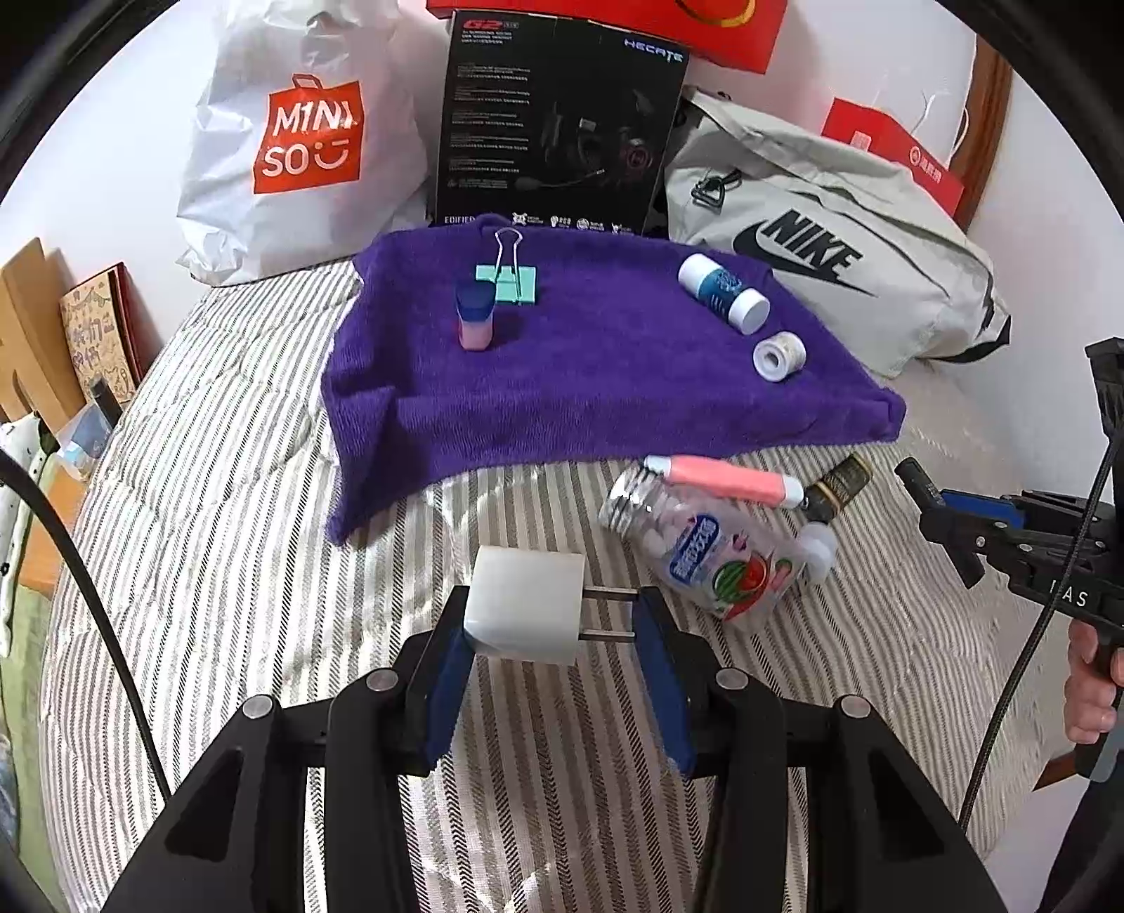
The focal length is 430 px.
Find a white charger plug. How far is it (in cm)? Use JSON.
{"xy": [527, 615], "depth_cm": 10.0}
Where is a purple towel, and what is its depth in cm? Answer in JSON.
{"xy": [598, 373], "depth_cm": 23.9}
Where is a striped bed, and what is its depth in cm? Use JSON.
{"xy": [232, 506], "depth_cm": 16.1}
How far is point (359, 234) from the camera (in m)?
0.290
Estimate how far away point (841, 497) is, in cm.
20.6
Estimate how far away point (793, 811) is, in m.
0.113
